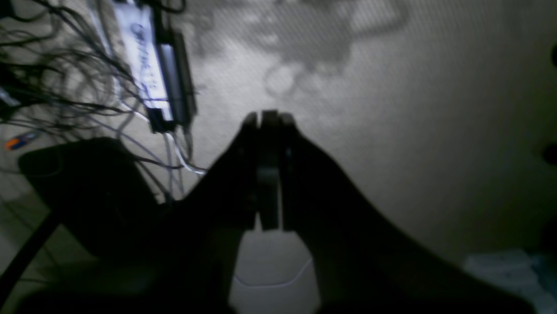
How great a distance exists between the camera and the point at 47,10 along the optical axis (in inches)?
21.29

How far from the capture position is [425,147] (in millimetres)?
878

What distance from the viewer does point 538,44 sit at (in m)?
0.73

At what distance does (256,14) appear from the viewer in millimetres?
615

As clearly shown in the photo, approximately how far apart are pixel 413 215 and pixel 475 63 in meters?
0.56

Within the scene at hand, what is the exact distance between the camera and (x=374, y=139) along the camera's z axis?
84.0cm

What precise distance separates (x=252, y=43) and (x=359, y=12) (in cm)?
26.5

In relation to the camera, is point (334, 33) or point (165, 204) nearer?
point (334, 33)

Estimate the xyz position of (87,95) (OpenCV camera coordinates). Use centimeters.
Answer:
(-45.8, -14.8, 64.2)

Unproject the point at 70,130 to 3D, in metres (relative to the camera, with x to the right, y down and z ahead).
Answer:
(-0.529, -0.068, 0.683)

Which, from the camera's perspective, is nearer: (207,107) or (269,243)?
(207,107)

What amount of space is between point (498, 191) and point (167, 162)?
1.15m

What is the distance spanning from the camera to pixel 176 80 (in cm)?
62.4

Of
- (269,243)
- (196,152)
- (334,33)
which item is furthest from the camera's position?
(269,243)

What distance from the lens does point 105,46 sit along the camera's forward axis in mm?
590

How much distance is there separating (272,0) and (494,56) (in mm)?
616

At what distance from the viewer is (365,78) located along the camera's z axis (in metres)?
0.73

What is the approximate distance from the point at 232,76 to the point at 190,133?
0.20 metres

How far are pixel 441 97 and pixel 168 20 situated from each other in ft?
2.45

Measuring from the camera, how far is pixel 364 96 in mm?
760

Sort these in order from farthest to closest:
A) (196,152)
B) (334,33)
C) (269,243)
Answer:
(269,243)
(196,152)
(334,33)

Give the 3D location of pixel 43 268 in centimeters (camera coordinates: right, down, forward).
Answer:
(-81.9, 38.6, 94.3)
